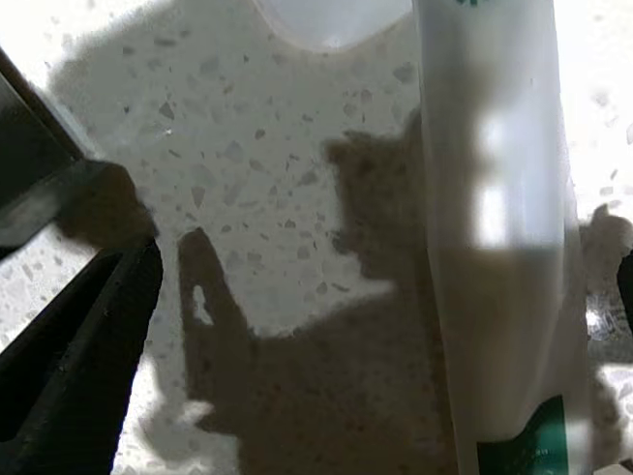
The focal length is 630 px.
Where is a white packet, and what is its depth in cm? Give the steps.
Location: (505, 241)
Edges: (434, 279), (580, 264)
Span in pixels = sqrt((580 - 434)^2 + (279 - 264)^2) = 147 px
Physical span ≈ 3.3 cm
Distance from the camera = focal length * physical span / span in pixels = 630 * 3.3 / 147 = 14.1 cm
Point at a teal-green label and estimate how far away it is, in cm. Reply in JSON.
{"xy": [527, 459], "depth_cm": 16.3}
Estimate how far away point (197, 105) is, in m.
0.136
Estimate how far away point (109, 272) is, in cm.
11.4
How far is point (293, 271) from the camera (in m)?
0.152
